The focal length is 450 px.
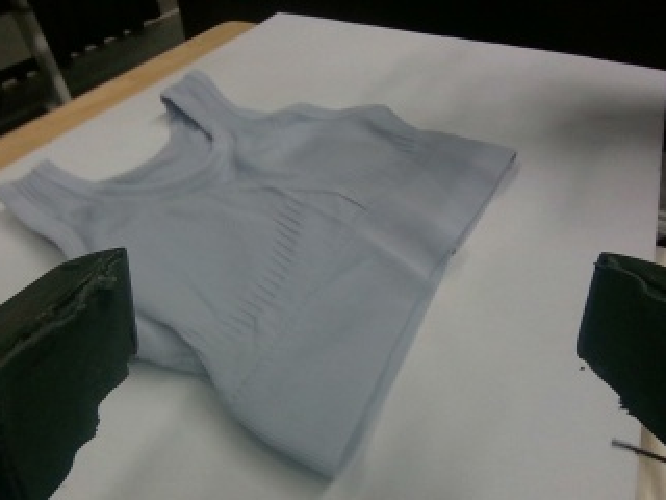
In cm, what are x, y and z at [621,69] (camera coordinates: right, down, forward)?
(32.1, -20.1, 51.4)

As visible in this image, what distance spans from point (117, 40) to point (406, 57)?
1818 mm

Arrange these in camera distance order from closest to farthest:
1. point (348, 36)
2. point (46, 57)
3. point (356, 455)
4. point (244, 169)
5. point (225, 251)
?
point (356, 455), point (225, 251), point (244, 169), point (348, 36), point (46, 57)

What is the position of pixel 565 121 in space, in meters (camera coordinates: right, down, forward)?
(0.218, -0.120, 0.431)

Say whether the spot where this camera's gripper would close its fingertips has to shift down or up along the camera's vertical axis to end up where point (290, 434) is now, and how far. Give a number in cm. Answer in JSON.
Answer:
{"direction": "down", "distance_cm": 7.6}

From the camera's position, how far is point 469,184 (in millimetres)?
349

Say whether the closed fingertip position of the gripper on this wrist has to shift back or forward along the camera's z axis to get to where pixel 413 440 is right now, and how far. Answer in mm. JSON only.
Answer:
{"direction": "forward", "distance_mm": 104}

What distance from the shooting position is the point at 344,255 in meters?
0.270

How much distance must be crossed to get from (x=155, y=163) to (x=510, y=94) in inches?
14.07

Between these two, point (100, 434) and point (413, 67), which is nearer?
point (100, 434)

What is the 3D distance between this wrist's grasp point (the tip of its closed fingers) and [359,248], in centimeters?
16.1

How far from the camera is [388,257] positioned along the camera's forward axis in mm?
278

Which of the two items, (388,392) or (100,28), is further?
(100,28)

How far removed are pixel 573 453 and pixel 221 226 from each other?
0.223 meters

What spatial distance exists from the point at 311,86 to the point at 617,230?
0.325 metres

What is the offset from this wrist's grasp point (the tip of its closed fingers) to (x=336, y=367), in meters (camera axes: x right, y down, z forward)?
(-0.003, 0.053, 0.120)

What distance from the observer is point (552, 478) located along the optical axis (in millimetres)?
206

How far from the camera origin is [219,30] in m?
0.665

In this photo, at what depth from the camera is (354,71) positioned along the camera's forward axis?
0.516m

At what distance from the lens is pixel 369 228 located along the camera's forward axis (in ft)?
0.927

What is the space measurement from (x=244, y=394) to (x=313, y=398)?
3.3cm

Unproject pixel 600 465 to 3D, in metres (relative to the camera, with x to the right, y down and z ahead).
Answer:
(0.122, 0.098, 0.210)

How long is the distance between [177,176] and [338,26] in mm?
387

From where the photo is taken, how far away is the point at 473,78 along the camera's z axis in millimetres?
501

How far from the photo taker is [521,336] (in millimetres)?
260

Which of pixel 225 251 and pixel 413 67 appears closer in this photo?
pixel 225 251

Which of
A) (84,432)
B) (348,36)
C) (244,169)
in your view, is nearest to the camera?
(84,432)
